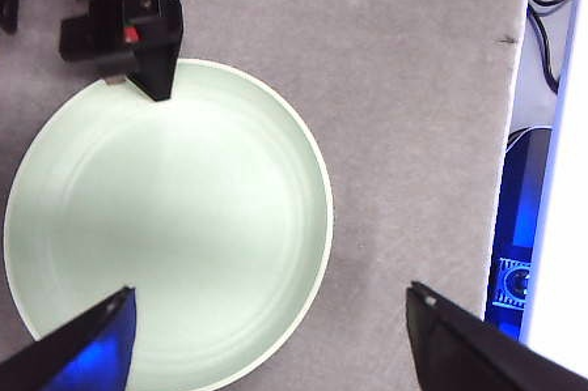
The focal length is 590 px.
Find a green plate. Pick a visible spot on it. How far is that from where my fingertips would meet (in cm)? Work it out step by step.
Where the fingertips would meet: pixel (271, 305), depth ≈ 13.3 cm
Green plate: pixel (170, 225), depth ≈ 36.6 cm
Ahead = object depth - fingertip depth = 36.6 - 13.3 = 23.3 cm
Right of the fingertips ≈ -6.2 cm
Down from the fingertips ≈ -0.2 cm
Distance = sqrt(ahead^2 + right^2 + down^2) = sqrt(23.3^2 + (-6.2)^2 + (-0.2)^2) = 24.1 cm
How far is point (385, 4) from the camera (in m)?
0.374
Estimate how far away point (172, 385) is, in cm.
32.8
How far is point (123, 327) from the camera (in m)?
0.120
